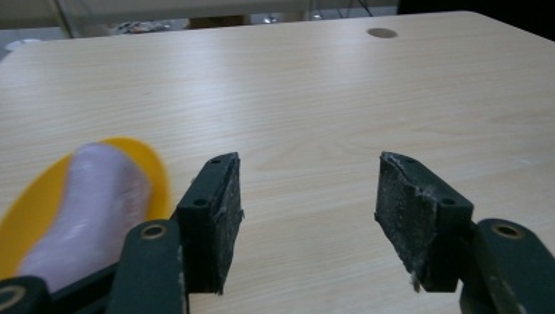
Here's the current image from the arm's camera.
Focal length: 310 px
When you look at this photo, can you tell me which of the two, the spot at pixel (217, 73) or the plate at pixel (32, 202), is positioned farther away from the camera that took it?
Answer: It's the spot at pixel (217, 73).
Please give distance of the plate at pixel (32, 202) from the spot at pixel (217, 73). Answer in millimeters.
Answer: It comes to 265 millimeters.
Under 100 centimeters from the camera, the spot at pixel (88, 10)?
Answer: No.
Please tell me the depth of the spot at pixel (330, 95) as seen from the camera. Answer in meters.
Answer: Around 0.347 meters.
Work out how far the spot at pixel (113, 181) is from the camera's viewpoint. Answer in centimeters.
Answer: Somewhere near 14.8 centimeters.
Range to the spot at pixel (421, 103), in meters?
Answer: About 0.337 meters.
